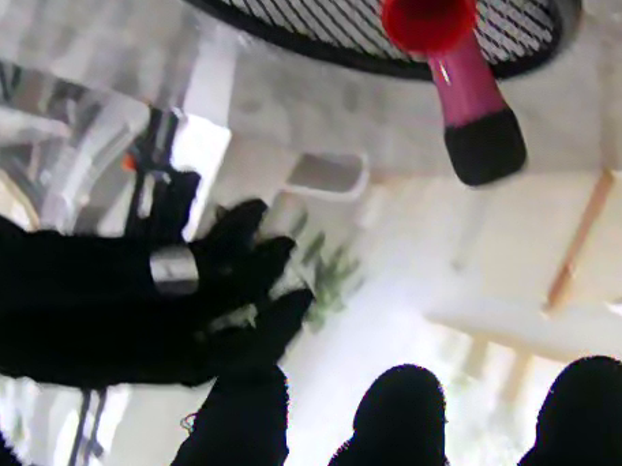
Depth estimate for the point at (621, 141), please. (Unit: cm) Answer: Around 53.9cm.
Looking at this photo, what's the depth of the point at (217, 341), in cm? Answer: Around 29.4cm.
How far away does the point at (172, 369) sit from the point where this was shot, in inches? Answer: Around 11.5in.
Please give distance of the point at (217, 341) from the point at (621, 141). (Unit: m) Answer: Around 0.379m.
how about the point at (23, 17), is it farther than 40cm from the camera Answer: Yes.
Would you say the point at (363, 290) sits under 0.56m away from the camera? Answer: No.
